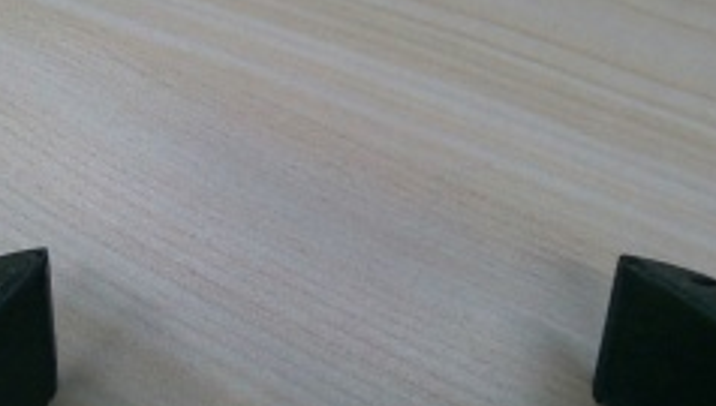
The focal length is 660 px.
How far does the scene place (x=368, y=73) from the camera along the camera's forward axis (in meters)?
0.136

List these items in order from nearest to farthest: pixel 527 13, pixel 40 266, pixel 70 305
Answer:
pixel 40 266 → pixel 70 305 → pixel 527 13

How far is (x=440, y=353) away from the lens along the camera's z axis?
107 millimetres

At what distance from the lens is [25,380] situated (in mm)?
72

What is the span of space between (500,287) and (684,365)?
4.1 centimetres

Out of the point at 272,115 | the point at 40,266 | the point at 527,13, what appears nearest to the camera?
the point at 40,266

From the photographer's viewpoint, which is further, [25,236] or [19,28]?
[19,28]

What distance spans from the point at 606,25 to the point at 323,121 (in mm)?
67

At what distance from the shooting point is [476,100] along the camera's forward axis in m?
0.136

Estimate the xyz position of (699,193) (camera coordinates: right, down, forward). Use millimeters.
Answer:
(61, -1, 130)

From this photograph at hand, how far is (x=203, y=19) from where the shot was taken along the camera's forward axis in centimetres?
13.8

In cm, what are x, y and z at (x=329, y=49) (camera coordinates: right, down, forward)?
(-0.6, -3.2, 13.8)

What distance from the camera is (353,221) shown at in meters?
0.118

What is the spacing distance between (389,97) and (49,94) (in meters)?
0.068

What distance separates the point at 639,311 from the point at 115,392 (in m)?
0.074

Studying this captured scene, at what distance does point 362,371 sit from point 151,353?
34 millimetres

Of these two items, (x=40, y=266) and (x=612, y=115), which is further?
(x=612, y=115)

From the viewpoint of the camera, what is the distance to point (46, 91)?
0.406ft

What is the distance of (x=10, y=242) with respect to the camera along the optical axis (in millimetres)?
106

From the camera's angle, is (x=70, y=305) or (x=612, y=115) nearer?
(x=70, y=305)

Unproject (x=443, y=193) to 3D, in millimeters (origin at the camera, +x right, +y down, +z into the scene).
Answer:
(15, -2, 123)

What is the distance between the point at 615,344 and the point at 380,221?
0.043 m

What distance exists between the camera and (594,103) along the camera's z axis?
0.139 metres
